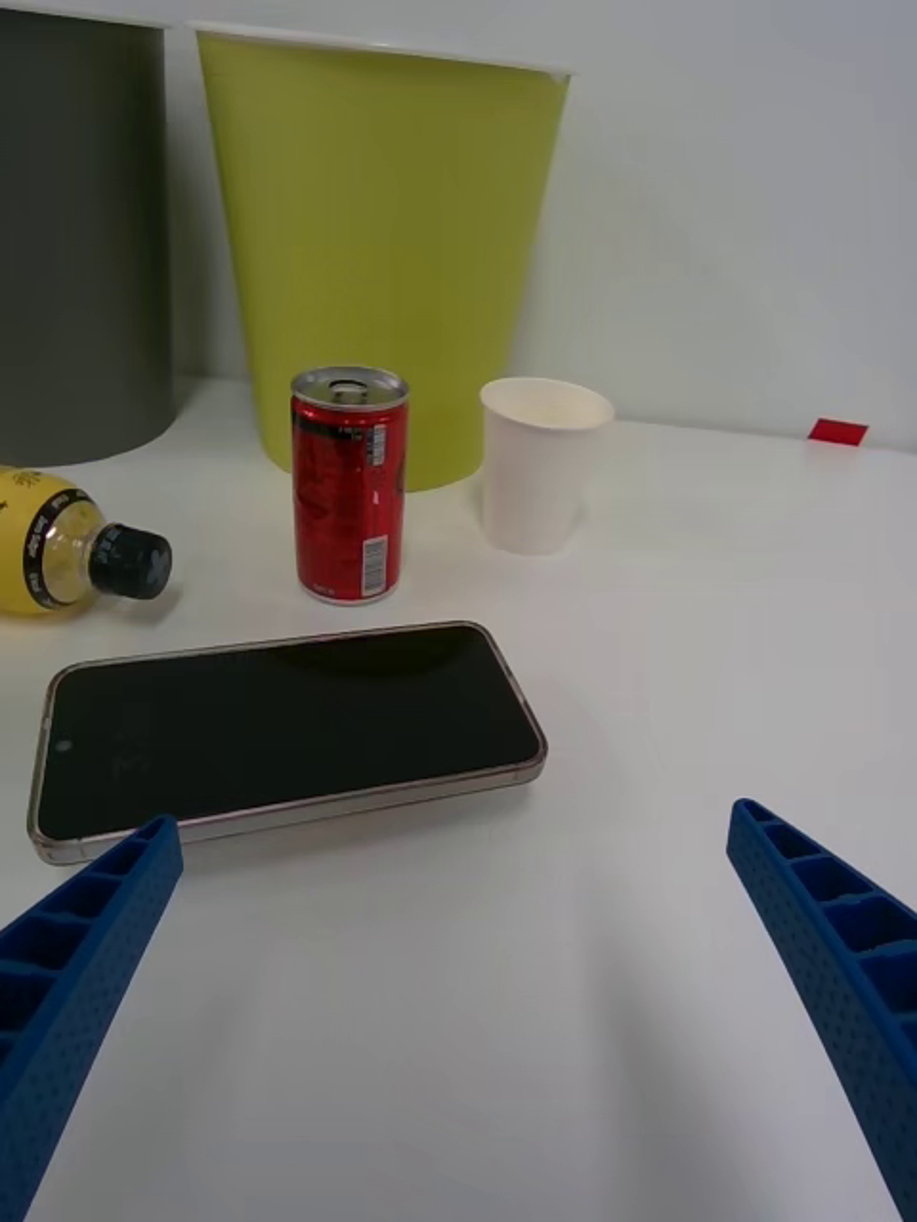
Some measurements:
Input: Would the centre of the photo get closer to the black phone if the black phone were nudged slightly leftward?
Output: no
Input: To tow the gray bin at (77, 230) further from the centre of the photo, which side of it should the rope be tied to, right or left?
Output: left
